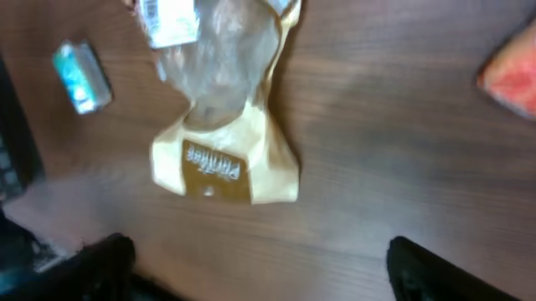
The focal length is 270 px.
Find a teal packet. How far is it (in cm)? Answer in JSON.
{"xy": [77, 67], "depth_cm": 31.3}
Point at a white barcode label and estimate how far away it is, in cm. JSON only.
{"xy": [168, 15], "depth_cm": 20.2}
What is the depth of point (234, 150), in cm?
22.3
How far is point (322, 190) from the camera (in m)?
0.24
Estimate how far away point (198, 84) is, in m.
0.23
